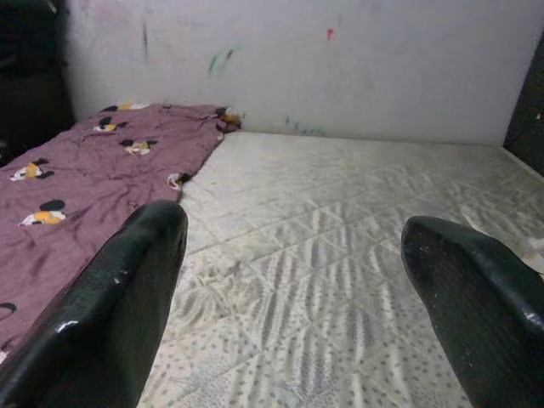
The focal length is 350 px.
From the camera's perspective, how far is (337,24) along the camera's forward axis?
1262mm

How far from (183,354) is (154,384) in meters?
0.057

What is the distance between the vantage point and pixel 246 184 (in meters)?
1.033

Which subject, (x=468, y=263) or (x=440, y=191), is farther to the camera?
(x=440, y=191)

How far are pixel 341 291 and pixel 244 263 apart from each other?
0.665 feet

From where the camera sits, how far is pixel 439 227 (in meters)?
0.089

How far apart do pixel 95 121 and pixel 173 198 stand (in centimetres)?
73.7

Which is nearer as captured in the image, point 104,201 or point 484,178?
point 104,201

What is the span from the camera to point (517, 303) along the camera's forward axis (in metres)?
0.060

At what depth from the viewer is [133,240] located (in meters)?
0.074

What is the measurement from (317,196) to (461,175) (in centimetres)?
50.6

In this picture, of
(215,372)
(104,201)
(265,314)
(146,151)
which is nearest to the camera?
(215,372)

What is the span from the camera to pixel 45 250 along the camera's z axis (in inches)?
27.91

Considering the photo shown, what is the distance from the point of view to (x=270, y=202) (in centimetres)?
93.4

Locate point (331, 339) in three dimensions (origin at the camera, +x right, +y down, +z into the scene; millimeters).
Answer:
(92, 219, 548)

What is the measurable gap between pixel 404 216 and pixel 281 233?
328mm

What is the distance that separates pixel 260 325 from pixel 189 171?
637 mm

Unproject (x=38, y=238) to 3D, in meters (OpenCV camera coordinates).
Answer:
(-0.515, 0.081, 0.758)

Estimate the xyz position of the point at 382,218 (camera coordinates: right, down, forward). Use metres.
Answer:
(0.275, 0.042, 0.877)

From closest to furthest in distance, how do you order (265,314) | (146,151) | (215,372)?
1. (215,372)
2. (265,314)
3. (146,151)

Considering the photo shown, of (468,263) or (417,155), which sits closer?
(468,263)

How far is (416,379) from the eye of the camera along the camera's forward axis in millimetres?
490

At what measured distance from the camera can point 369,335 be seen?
556mm
